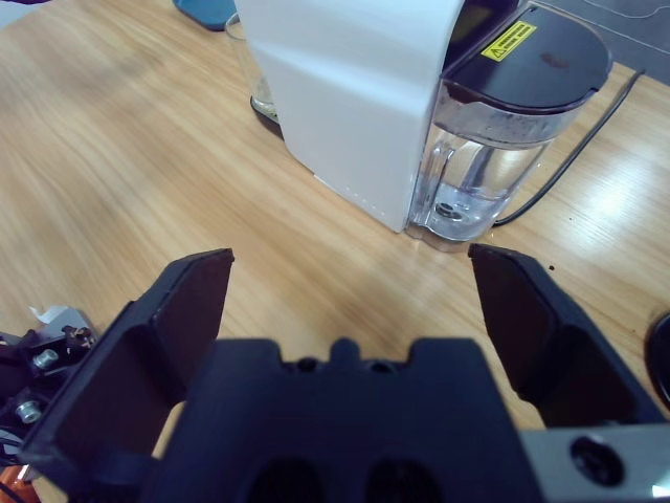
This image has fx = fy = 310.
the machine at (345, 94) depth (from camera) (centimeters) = 22
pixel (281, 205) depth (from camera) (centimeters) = 34
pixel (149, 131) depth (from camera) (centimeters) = 41
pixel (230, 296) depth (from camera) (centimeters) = 30
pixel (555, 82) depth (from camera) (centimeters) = 16
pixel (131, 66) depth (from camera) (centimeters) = 48
